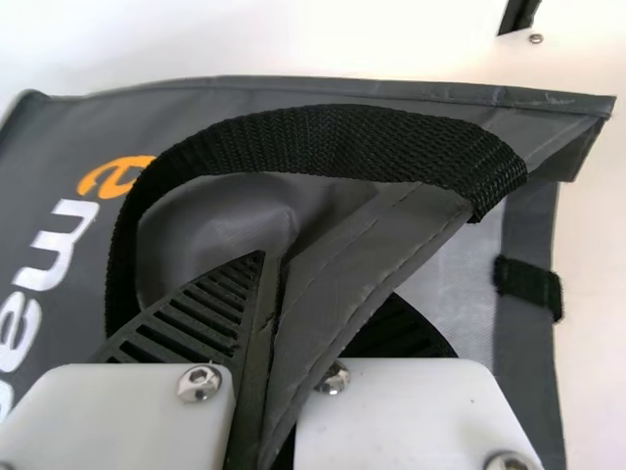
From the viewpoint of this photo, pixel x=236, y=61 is 39.1 centimetres away.
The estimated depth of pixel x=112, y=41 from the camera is 34.4 centimetres.
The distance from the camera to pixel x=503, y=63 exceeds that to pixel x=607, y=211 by 7.6 centimetres.
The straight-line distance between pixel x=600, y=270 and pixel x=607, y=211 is 5.9 centimetres.
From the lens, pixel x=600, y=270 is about 32.1 centimetres away.
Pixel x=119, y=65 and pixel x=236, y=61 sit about 11.2 centimetres from each other.
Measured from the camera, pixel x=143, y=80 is 38.7 centimetres away.
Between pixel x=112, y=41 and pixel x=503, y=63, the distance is 39.7 centimetres.
